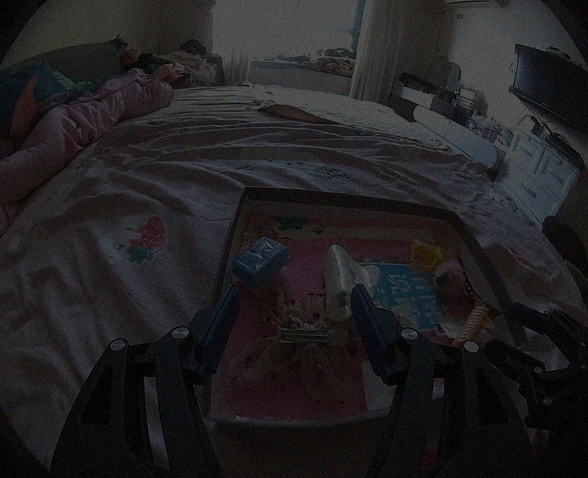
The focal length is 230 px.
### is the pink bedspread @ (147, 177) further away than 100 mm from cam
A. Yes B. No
A.

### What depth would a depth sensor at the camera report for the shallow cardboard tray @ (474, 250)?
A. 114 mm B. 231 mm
B.

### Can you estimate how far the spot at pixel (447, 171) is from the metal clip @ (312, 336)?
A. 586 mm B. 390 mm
A.

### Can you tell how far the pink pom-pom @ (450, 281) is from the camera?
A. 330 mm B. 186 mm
B.

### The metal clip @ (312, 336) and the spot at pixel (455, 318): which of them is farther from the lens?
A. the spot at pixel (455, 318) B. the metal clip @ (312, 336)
A.

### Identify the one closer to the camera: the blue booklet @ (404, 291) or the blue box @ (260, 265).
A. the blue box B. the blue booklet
A.

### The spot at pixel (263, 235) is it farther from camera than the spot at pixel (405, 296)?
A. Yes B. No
A.

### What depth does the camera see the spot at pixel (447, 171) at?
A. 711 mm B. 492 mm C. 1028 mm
B.

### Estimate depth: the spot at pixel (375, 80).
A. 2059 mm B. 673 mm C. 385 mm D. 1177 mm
A.

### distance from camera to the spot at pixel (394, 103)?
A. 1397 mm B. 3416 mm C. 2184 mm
C.

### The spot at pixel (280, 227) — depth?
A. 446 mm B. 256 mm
B.

